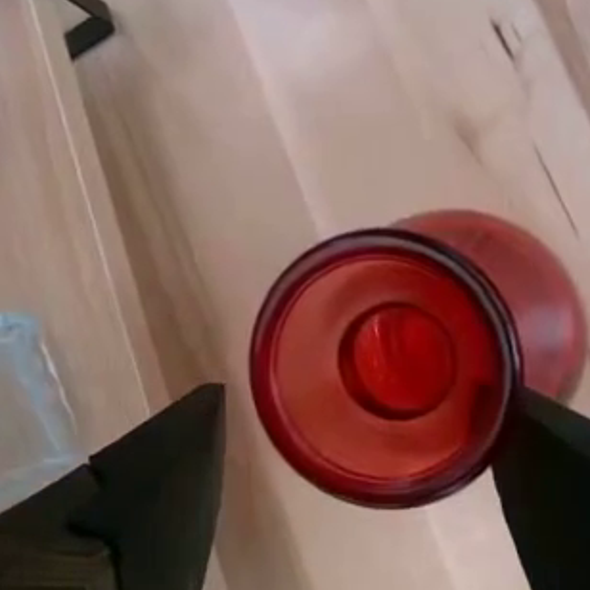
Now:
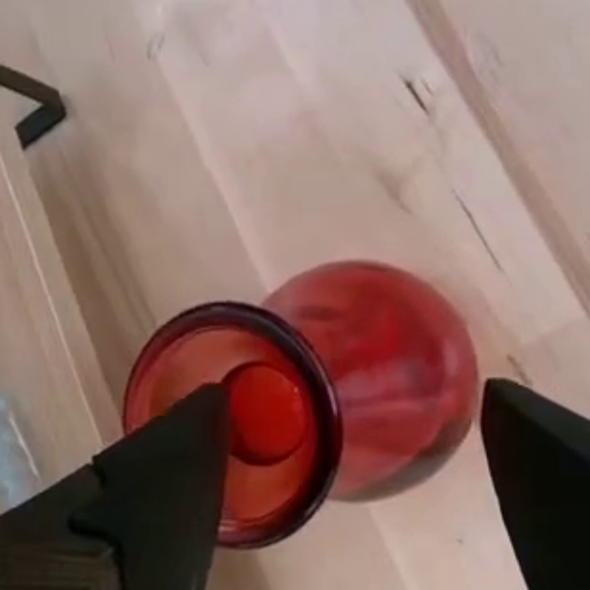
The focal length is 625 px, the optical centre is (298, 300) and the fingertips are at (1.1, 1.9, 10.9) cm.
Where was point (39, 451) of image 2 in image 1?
[71, 383]
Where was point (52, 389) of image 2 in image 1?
[91, 319]
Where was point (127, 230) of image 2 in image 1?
[173, 162]
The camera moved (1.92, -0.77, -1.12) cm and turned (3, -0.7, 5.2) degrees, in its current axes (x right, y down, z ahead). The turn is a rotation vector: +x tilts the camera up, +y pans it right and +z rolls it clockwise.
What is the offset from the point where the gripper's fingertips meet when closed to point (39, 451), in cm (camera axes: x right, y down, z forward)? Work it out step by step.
Same point in image 1: (71, 383)
Lens distortion: small
Without the rotation = (71, 383) rotated by (-3, 0.7, -5.2) degrees = (88, 436)
Disparity in x = 88 − 39 = 49 px
Pixels from centre = 88 − 298 = -210 px
Depth = (focal length × move right − pixels from centre × move ahead) ÷ disparity = (625 × 1.92 − (-210) × (-1.12)) ÷ 49 = (1200 − 235.2) ÷ 49 = 964.8 ÷ 49 = 19.7 cm
Right of the camera = (x − centre x) × depth ÷ focal length = (39 − 298) × 19.7 ÷ 625 = -8.2 cm
Down from the camera = (y − centre y) × depth ÷ focal length = (451 − 300) × 19.7 ÷ 625 = 4.8 cm
Offset = (right, down, depth) − fingertips = (-8.2, 4.8, 19.7) − (1.1, 1.9, 10.9) = (-9.3, 2.9, 8.8) cm
If I closed now, would that point be between the fingertips? no
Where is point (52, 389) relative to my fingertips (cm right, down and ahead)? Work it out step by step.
Same point in image 1: (91, 319)
Lens distortion: small
Without the rotation = (91, 319) rotated by (-3, 0.7, -5.2) degrees = (103, 370)
Disparity in x = 103 − 52 = 51 px
Pixels from centre = 103 − 298 = -195 px
Depth = (focal length × move right − pixels from centre × move ahead) ÷ disparity = (625 × 1.92 − (-195) × (-1.12)) ÷ 51 = (1200 − 218.4) ÷ 51 = 981.6 ÷ 51 = 19.2 cm
Right of the camera = (x − centre x) × depth ÷ focal length = (52 − 298) × 19.2 ÷ 625 = -7.6 cm
Down from the camera = (y − centre y) × depth ÷ focal length = (389 − 300) × 19.2 ÷ 625 = 2.7 cm
Offset = (right, down, depth) − fingertips = (-7.6, 2.7, 19.2) − (1.1, 1.9, 10.9) = (-8.7, 0.8, 8.3) cm
If I closed now, would that point be between the fingertips? no
